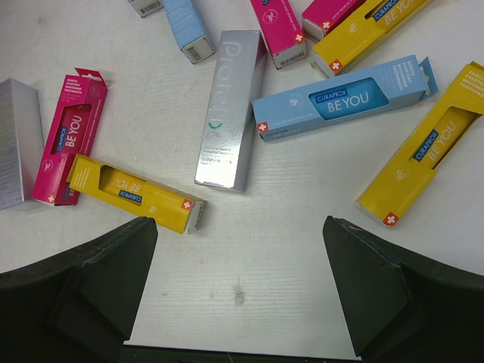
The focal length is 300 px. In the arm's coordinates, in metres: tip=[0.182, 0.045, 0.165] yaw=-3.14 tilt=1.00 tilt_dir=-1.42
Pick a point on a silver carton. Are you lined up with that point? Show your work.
Silver carton: pixel (231, 110)
Spot straight below the gripper: (274, 215)
Error right in the picture ≈ -0.039 m
Error up in the picture ≈ 0.106 m
Picture right, in the arm's axes = (cos(yaw), sin(yaw)) = (cos(-3.14), sin(-3.14)) = (-1.000, -0.002)
Picture up, in the arm's axes = (-sin(yaw), cos(yaw)) = (0.002, -1.000)
Move = error right · picture right + error up · picture up = -0.039 · (-1.000, -0.002) + 0.106 · (0.002, -1.000) = (0.039, -0.106) m
Goal = tip + move = (0.182, 0.045) + (0.039, -0.106) = (0.221, -0.061) m
Distance to move = √(0.039² + (-0.106)²) = 0.113 m
Lined up (within 0.02 m)? 0.113 ≥ 0.02, so no
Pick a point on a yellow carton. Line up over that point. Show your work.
Yellow carton: pixel (423, 159)
Spot straight below the gripper: (274, 215)
Error right in the picture ≈ 0.136 m
Error up in the picture ≈ 0.050 m
Picture right, in the arm's axes = (cos(yaw), sin(yaw)) = (cos(-3.14), sin(-3.14)) = (-1.000, -0.002)
Picture up, in the arm's axes = (-sin(yaw), cos(yaw)) = (0.002, -1.000)
Move = error right · picture right + error up · picture up = 0.136 · (-1.000, -0.002) + 0.050 · (0.002, -1.000) = (-0.136, -0.050) m
Goal = tip + move = (0.182, 0.045) + (-0.136, -0.050) = (0.046, -0.005) m
Distance to move = √((-0.136)² + (-0.050)²) = 0.145 m
Lined up already (within 0.02 m)? 0.145 ≥ 0.02, so no
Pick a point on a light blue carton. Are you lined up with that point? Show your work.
Light blue carton: pixel (344, 98)
Spot straight below the gripper: (274, 215)
Error right in the picture ≈ 0.072 m
Error up in the picture ≈ 0.114 m
Picture right, in the arm's axes = (cos(yaw), sin(yaw)) = (cos(-3.14), sin(-3.14)) = (-1.000, -0.002)
Picture up, in the arm's axes = (-sin(yaw), cos(yaw)) = (0.002, -1.000)
Move = error right · picture right + error up · picture up = 0.072 · (-1.000, -0.002) + 0.114 · (0.002, -1.000) = (-0.072, -0.114) m
Goal = tip + move = (0.182, 0.045) + (-0.072, -0.114) = (0.110, -0.069) m
Distance to move = √((-0.072)² + (-0.114)²) = 0.135 m
Lined up (within 0.02 m)? 0.135 ≥ 0.02, so no
